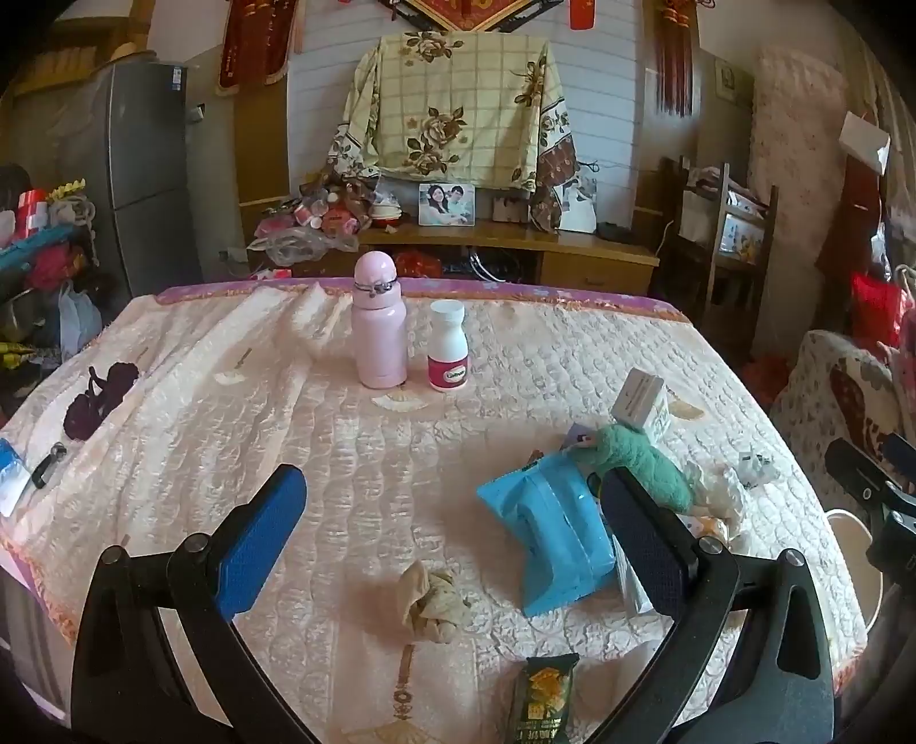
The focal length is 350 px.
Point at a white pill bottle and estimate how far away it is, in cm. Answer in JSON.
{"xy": [447, 345], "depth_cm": 40.0}
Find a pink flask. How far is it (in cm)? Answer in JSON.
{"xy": [378, 325], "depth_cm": 38.4}
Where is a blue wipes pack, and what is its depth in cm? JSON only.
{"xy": [550, 544], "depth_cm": 22.7}
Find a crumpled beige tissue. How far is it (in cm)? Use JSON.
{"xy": [432, 601], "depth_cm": 19.3}
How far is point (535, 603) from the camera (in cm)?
21.3
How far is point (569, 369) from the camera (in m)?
0.481
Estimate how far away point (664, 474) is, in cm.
24.6
